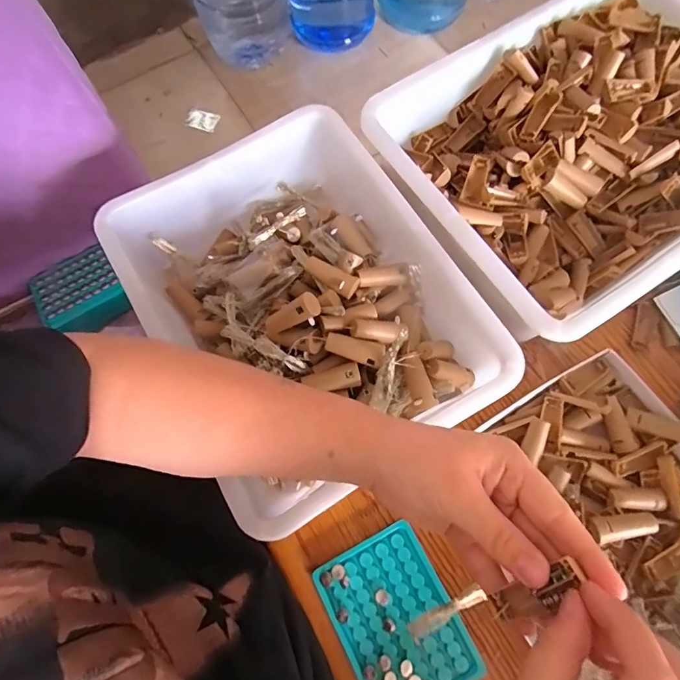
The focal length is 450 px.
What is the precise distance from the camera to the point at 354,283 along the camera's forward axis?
0.408 meters

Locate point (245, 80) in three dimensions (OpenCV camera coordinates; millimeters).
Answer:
(-282, -775, 1344)

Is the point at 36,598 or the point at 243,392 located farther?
the point at 243,392

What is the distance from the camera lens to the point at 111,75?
130.1 cm

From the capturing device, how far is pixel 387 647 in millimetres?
380

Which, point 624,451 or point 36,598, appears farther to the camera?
point 624,451

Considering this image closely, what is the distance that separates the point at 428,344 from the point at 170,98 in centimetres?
127.9

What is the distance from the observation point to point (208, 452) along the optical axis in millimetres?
305

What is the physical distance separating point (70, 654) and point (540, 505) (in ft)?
0.767

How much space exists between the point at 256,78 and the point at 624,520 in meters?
1.430

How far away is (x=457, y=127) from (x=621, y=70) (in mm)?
163

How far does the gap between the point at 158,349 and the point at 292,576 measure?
24.5cm

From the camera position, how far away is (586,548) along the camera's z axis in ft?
0.729

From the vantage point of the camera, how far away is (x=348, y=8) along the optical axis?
51.27 inches

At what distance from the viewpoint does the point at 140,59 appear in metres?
1.345

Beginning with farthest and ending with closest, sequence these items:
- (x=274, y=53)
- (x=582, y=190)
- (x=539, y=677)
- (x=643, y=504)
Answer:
(x=274, y=53) → (x=582, y=190) → (x=643, y=504) → (x=539, y=677)

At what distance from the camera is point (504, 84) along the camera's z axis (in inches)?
18.26

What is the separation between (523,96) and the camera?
437mm

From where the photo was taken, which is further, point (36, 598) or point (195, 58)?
point (195, 58)

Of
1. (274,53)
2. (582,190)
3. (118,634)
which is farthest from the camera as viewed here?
(274,53)

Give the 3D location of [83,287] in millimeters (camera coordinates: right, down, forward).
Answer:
(-320, -65, 565)

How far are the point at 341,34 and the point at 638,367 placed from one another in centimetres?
140.7

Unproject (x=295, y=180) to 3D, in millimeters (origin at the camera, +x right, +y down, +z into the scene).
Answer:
(-49, -176, 495)
